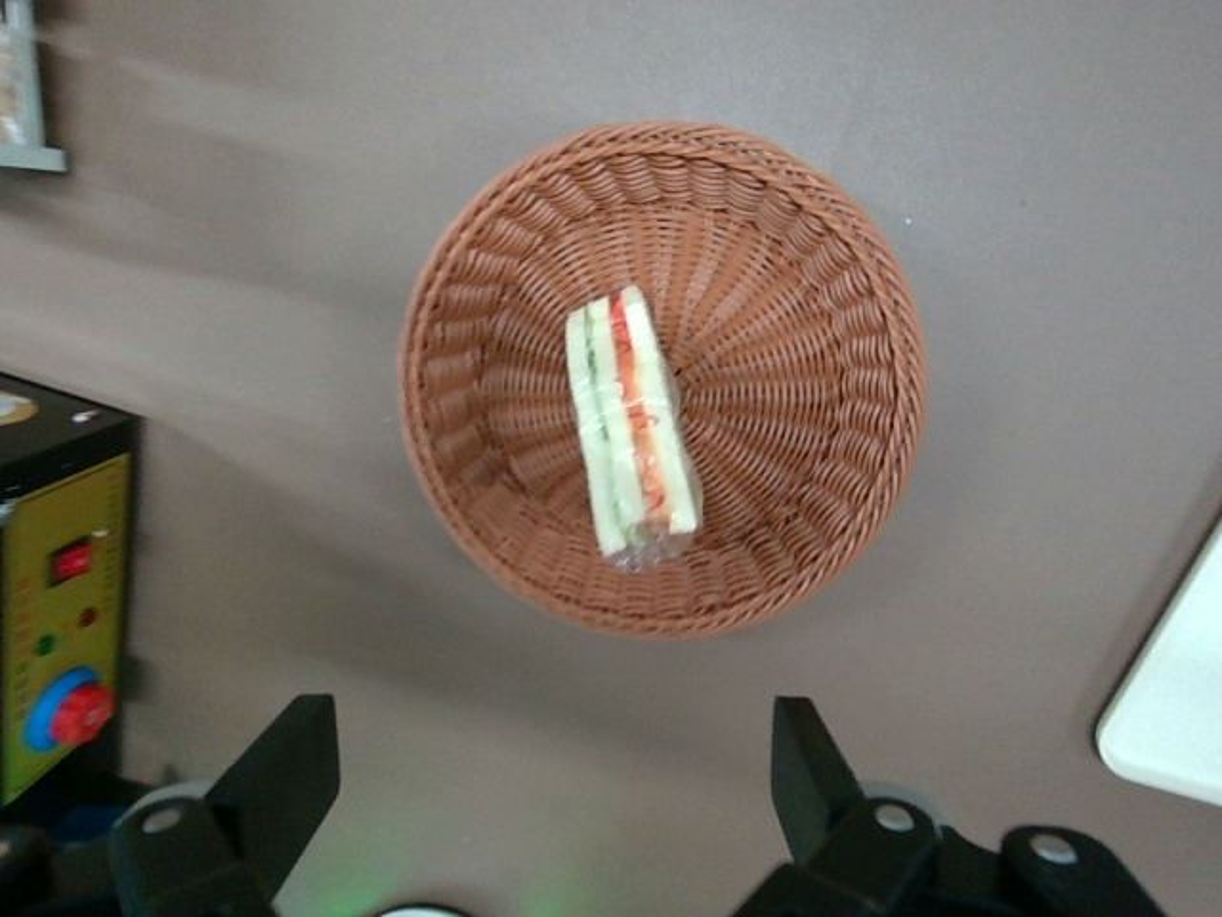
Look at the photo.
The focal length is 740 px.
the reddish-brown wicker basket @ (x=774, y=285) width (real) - 28.9 cm
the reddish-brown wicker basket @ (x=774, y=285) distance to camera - 42.5 cm
